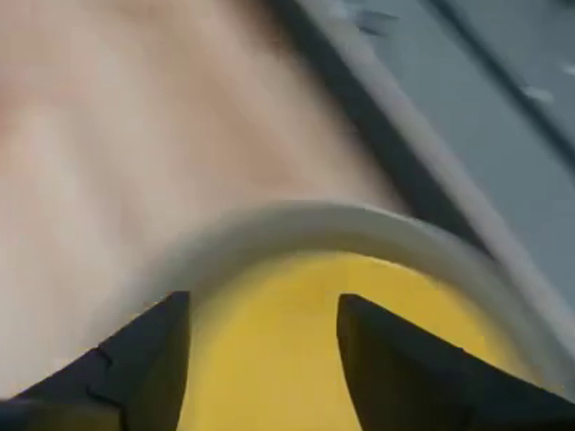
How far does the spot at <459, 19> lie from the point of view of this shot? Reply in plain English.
The estimated depth of the spot at <459, 19> from the camera is 1.329 meters.
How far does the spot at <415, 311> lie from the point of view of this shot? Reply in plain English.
The estimated depth of the spot at <415, 311> from the camera is 0.187 meters.
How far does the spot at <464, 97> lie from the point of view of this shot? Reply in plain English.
The estimated depth of the spot at <464, 97> from the camera is 1.216 meters.
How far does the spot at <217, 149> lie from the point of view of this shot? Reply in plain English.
The estimated depth of the spot at <217, 149> from the camera is 0.243 meters.
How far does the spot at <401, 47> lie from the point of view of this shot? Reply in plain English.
The estimated depth of the spot at <401, 47> from the camera is 1.235 meters.
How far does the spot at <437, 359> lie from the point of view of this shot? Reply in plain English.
The estimated depth of the spot at <437, 359> from the camera is 0.074 meters.
